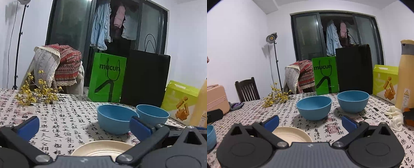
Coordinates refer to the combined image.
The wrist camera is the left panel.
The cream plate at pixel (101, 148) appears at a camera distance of 0.327 meters.
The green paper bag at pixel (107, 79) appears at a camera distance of 0.796 meters.
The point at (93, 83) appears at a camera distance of 0.804 meters.
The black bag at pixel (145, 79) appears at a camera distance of 0.804 meters.
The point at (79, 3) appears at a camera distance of 2.043 meters.
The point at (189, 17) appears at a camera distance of 2.579 meters.
